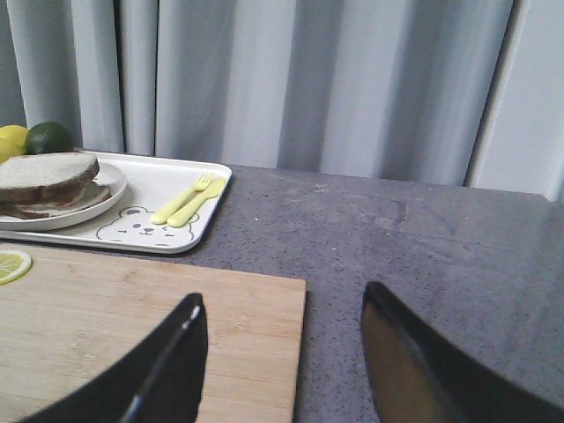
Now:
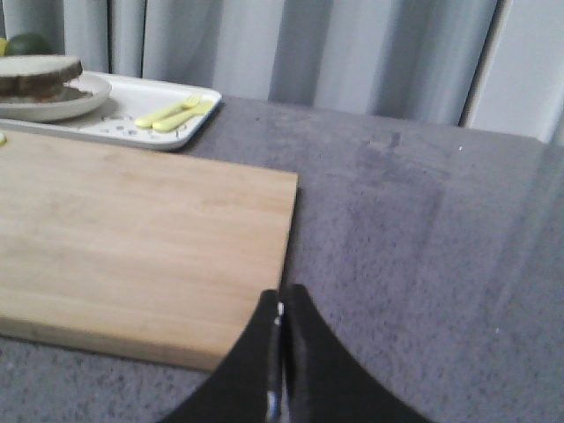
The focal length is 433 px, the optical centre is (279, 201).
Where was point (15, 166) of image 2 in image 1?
[42, 298]
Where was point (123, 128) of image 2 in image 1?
[140, 226]
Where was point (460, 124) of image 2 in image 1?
[466, 183]
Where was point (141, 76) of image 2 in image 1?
[154, 149]
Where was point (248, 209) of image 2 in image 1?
[258, 337]
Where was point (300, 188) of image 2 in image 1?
[308, 292]
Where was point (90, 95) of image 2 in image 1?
[107, 189]
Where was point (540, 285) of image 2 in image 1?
hidden
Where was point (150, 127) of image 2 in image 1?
[165, 223]
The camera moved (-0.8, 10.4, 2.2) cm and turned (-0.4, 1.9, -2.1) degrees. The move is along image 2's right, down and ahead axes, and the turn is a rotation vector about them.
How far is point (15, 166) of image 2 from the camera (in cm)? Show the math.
Same point in image 1: (42, 298)
Lens distortion: small
With the camera's turn undone = (42, 298) rotated by (0.4, -1.9, 2.1) degrees = (20, 287)
Shift in y = 287 - 166 = 121 px
Pixels from centre = 287 - 201 = 86 px
Depth = (focal length · move down - pixels from centre · move ahead) / shift = (433 · 10.4 - 86 · 2.2) / 121 = (4503.2 - 189.2) / 121 = 4314 / 121 = 35.7 cm
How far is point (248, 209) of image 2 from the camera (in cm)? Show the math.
Same point in image 1: (258, 337)
Lens distortion: small
With the camera's turn undone = (258, 337) rotated by (0.4, -1.9, 2.1) degrees = (239, 333)
Shift in y = 333 - 209 = 124 px
Pixels from centre = 333 - 201 = 132 px
Depth = (focal length · move down - pixels from centre · move ahead) / shift = (433 · 10.4 - 132 · 2.2) / 124 = (4503.2 - 290.4) / 124 = 4212.8 / 124 = 34.0 cm
